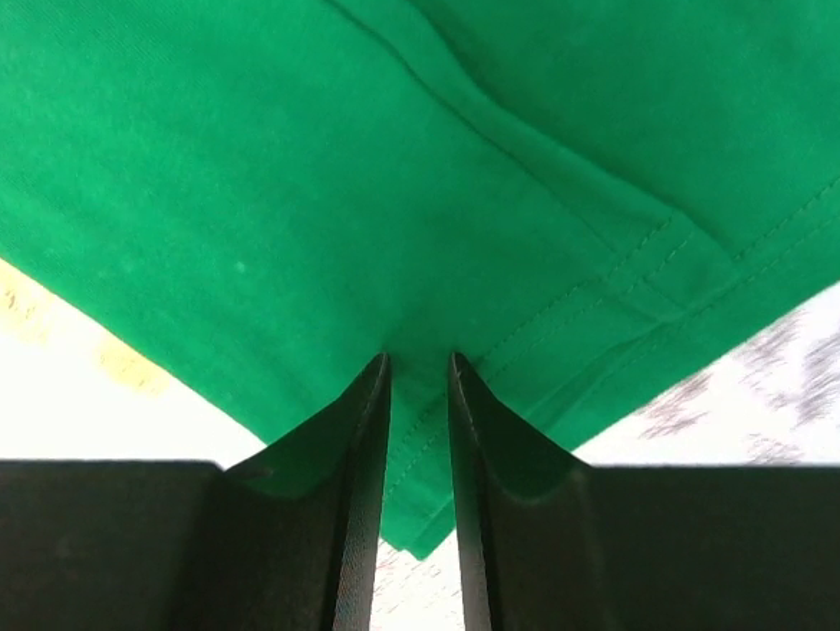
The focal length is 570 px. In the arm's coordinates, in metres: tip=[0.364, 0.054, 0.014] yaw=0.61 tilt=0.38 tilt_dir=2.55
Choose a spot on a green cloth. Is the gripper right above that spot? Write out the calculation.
Green cloth: at (567, 163)
Going straight down, the gripper lands at: (418, 360)
Offset right in the picture ≈ 0.033 m
Offset up in the picture ≈ 0.055 m
Picture right, in the arm's axes = (cos(yaw), sin(yaw)) = (cos(0.61), sin(0.61)) = (0.820, 0.573)
Picture up, in the arm's axes = (-sin(yaw), cos(yaw)) = (-0.573, 0.820)
Move = offset right × picture right + offset up × picture up = 0.033 × (0.820, 0.573) + 0.055 × (-0.573, 0.820) = (-0.004, 0.064) m
Target = tip + move = (0.364, 0.054) + (-0.004, 0.064) = (0.360, 0.118) m
Length of the move = √((-0.004)² + 0.064²) = 0.064 m
Lined up (within 0.02 m)? 0.064 ≥ 0.02, so no
